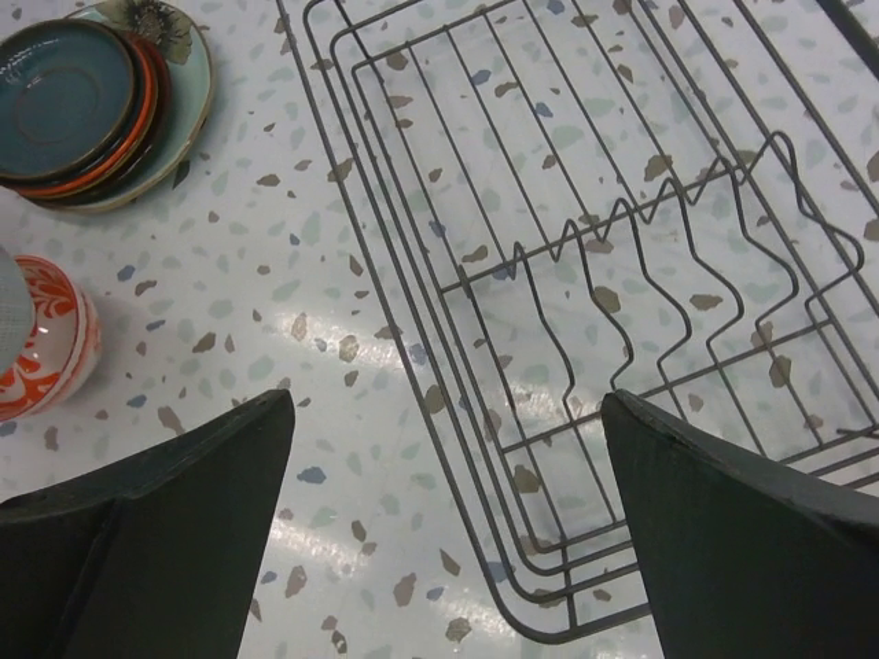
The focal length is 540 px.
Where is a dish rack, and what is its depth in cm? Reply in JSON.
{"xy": [581, 205], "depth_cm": 37.0}
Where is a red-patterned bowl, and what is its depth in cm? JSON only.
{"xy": [59, 356], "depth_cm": 33.8}
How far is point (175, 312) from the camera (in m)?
0.404
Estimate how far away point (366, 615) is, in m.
0.333
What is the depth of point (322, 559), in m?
0.345
